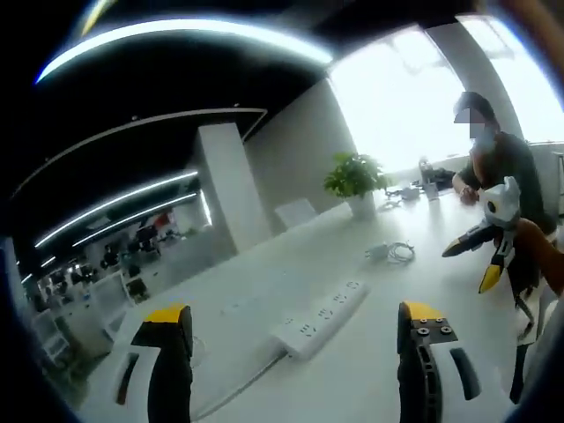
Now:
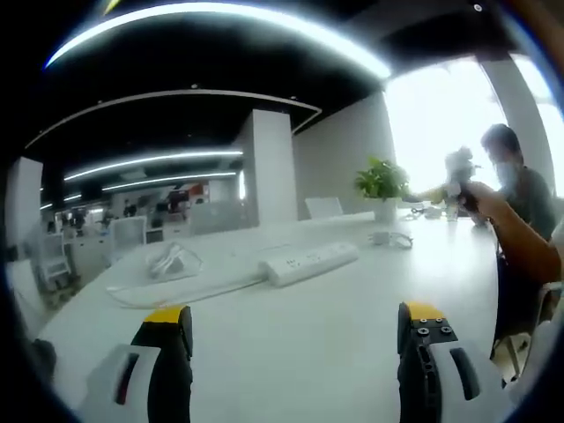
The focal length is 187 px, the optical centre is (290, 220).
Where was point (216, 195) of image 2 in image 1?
[183, 220]
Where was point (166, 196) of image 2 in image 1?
[134, 235]
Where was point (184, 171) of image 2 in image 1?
[145, 205]
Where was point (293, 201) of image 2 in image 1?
[260, 209]
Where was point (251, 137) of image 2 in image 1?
[203, 155]
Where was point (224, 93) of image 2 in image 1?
[166, 117]
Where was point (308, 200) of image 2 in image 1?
[278, 210]
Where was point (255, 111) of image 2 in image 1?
[200, 128]
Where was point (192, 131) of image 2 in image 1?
[143, 164]
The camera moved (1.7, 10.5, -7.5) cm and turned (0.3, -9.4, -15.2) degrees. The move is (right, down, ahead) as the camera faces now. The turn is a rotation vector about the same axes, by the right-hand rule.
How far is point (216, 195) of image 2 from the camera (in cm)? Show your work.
In image 1: (183, 220)
Lens distortion: too large to triangulate
Depth by eye: about 424.6 cm
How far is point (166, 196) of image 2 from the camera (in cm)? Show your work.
In image 1: (134, 235)
Lens distortion: too large to triangulate
Depth by eye: about 365.8 cm
